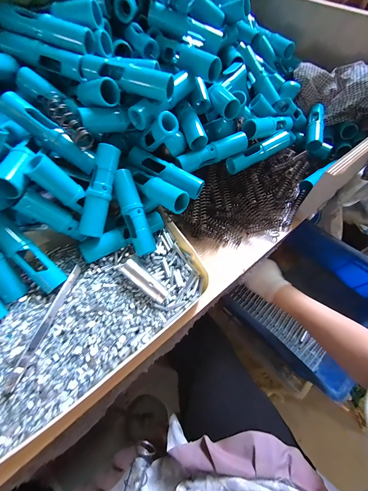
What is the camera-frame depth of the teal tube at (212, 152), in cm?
34.4
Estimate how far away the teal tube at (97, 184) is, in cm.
28.8
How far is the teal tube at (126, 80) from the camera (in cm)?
28.0
